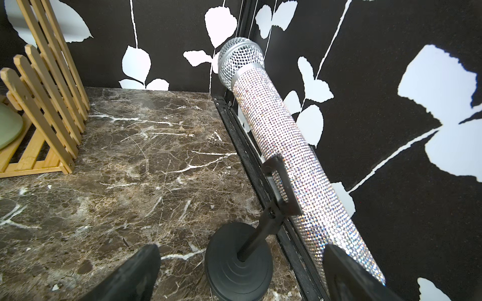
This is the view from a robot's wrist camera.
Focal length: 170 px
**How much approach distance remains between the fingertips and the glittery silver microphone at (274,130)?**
0.075 m

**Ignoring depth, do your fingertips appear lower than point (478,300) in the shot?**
no

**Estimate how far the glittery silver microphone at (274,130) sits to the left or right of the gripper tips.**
right by 0.029 m

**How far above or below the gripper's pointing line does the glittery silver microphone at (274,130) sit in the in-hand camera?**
up by 0.041 m

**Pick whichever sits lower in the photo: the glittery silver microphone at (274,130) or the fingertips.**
the fingertips

